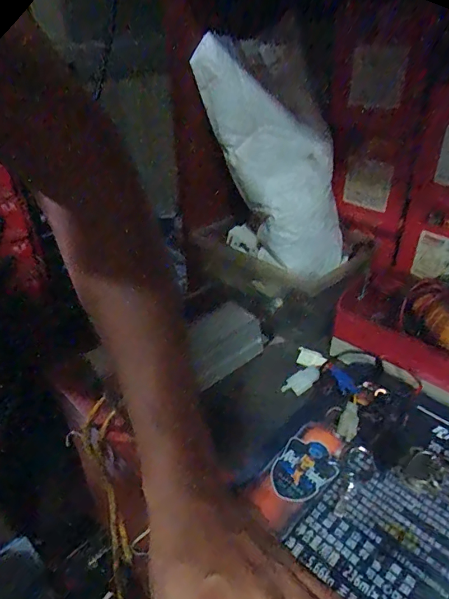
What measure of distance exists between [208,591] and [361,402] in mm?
194

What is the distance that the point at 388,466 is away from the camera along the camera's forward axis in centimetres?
32.2

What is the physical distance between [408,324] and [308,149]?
20.7cm

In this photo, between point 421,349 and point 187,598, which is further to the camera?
point 421,349

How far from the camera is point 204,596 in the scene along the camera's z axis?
0.236 m

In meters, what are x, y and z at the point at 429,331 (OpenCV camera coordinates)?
(0.174, 0.027, 0.367)

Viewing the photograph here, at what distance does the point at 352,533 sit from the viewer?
11.64 inches

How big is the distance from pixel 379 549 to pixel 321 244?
26.2cm

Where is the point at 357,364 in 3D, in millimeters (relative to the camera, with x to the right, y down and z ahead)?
(128, 63, 417)

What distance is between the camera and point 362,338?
0.419m

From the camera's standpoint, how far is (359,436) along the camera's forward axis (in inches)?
13.43

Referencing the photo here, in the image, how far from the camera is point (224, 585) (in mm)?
238

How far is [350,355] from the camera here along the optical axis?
0.424 meters

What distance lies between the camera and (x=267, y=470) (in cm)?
34.0

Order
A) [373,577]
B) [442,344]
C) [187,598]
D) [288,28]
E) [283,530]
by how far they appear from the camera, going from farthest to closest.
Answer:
[288,28] → [442,344] → [283,530] → [373,577] → [187,598]

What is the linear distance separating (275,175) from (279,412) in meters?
0.232

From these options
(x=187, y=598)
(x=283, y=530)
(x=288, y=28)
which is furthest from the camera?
(x=288, y=28)

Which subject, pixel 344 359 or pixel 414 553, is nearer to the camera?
pixel 414 553

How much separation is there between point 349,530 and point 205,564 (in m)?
0.108

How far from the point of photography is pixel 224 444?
0.360 metres

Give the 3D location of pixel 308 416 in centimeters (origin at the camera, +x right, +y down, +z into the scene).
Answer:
(7.3, 10.1, 37.2)

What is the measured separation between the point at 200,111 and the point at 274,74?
0.098 meters

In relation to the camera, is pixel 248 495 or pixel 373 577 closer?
pixel 373 577
